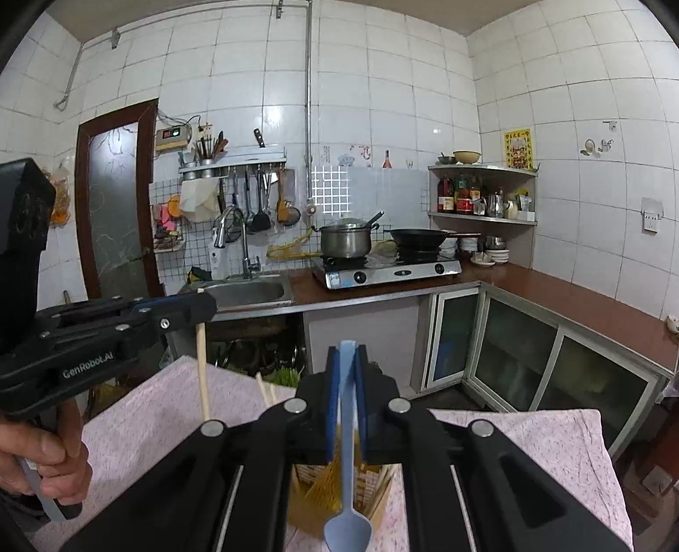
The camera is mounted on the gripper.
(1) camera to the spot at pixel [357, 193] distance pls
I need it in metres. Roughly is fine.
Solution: 1.59 metres
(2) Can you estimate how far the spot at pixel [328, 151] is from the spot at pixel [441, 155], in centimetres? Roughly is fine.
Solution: 82 centimetres
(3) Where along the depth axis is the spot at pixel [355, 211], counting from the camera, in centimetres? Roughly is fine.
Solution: 161 centimetres
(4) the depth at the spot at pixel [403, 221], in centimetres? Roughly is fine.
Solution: 173 centimetres
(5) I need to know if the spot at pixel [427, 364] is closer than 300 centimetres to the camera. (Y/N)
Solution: Y
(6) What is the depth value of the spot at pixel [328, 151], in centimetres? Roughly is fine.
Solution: 148 centimetres
